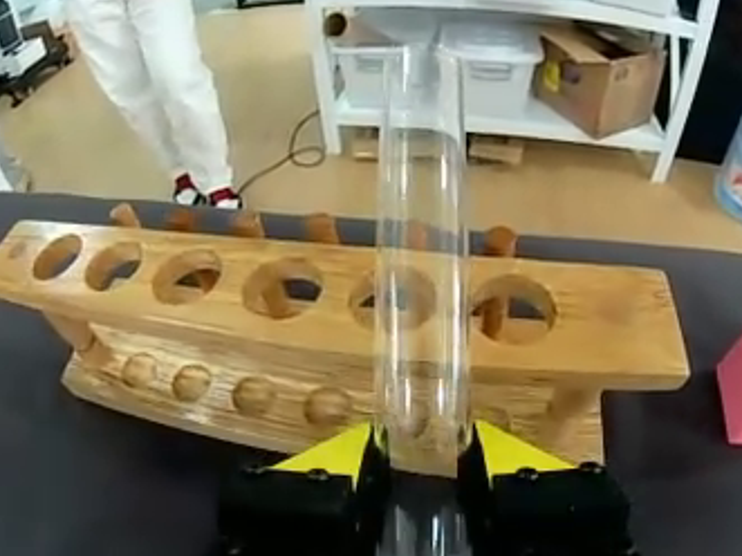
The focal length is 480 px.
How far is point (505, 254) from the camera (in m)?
0.150
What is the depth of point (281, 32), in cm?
248.4
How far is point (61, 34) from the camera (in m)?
2.541
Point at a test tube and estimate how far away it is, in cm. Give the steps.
Position in the image: (424, 422)
Edges: (375, 422), (467, 422)
Size in the image = 467 - 375 = 92 px
True size ≈ 2.0 cm
Distance = focal length * true size / size in the image = 480 * 2.0 / 92 = 10.4 cm
